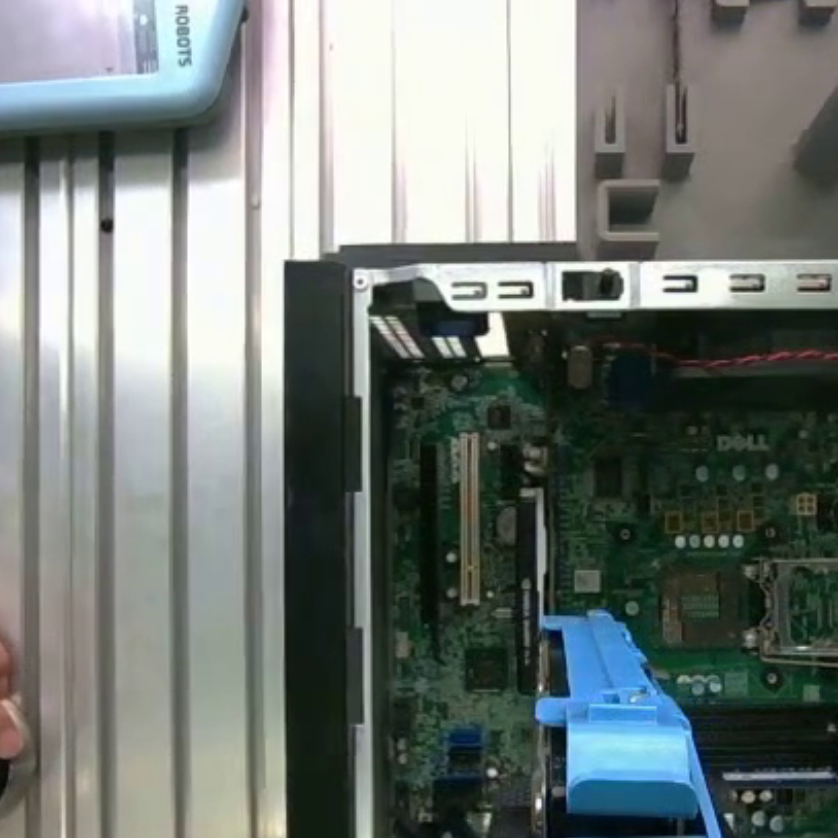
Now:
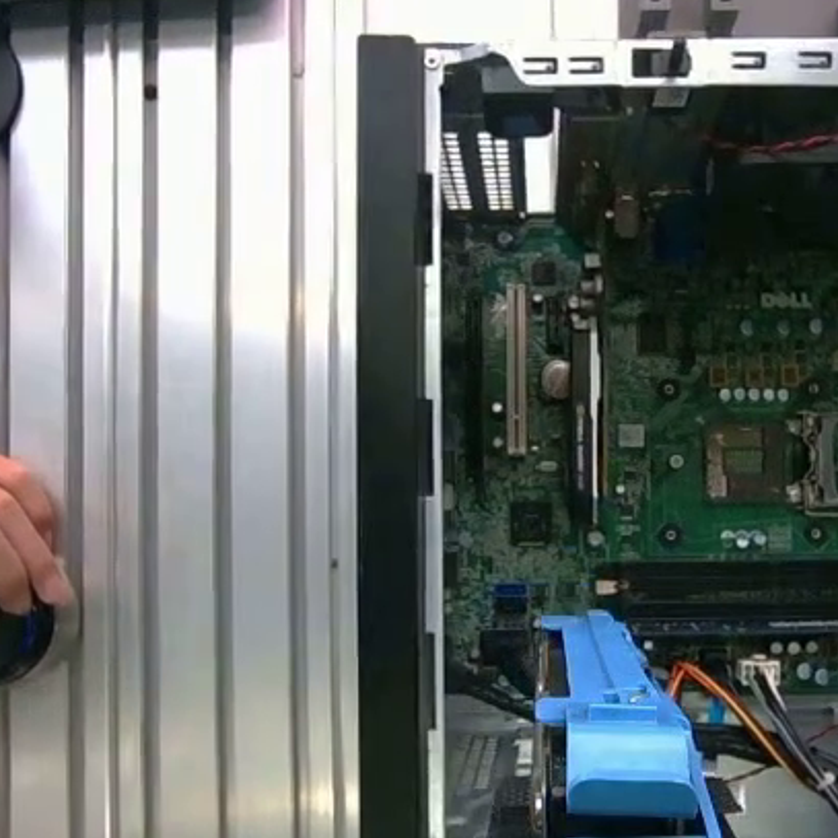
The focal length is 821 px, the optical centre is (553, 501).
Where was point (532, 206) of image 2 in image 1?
[486, 352]
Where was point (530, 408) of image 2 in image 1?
[485, 555]
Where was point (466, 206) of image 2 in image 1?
[417, 355]
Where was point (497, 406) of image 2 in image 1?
[451, 555]
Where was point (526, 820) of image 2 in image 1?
on the gripper
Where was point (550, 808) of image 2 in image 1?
on the gripper
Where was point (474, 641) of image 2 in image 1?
[429, 788]
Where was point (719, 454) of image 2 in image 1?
[675, 600]
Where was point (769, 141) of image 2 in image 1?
[704, 354]
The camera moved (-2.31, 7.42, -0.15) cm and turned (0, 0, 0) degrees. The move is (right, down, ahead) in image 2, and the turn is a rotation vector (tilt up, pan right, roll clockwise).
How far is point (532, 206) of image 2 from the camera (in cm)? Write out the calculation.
In image 1: (486, 352)
Lens distortion: small
With the camera's turn undone = (486, 352) rotated by (0, 0, 0) degrees = (486, 352)
Disparity in y = 352 − 206 = 146 px
Pixels from centre = 352 − 501 = -149 px
Depth = (focal length × move down − pixels from centre × move ahead) / disparity = (821 × 7.42 − (-149) × (-0.15)) / 146 = (6091.82 − 22.35) / 146 = 6069.47 / 146 = 41.6 cm
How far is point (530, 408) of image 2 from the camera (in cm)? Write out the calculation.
In image 1: (485, 555)
Lens distortion: small
With the camera's turn undone = (485, 555) rotated by (0, 0, 0) degrees = (485, 555)
Disparity in y = 555 − 408 = 147 px
Pixels from centre = 555 − 501 = 54 px
Depth = (focal length × move down − pixels from centre × move ahead) / disparity = (821 × 7.42 − 54 × (-0.15)) / 147 = (6091.82 − (-8.1)) / 147 = 6099.92 / 147 = 41.5 cm
